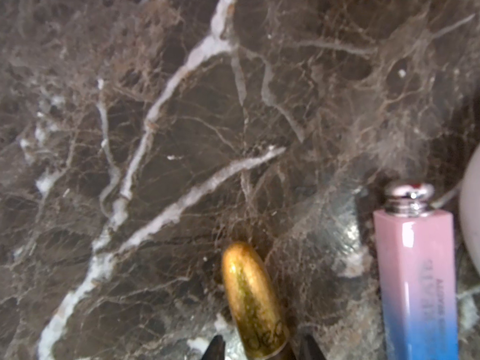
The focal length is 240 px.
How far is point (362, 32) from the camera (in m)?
0.095
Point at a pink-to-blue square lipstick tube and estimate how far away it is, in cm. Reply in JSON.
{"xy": [415, 242], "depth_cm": 8.4}
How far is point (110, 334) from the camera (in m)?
0.110
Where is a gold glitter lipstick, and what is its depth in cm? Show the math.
Location: (253, 302)
Edge pixels: (239, 334), (283, 318)
Span in the image = √((283 - 239)² + (334 - 318)²) = 47 px
Physical span ≈ 1.7 cm
Distance = focal length · physical span / span in the image = 240 · 1.7 / 47 = 8.7 cm
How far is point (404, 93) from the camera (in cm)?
9.7
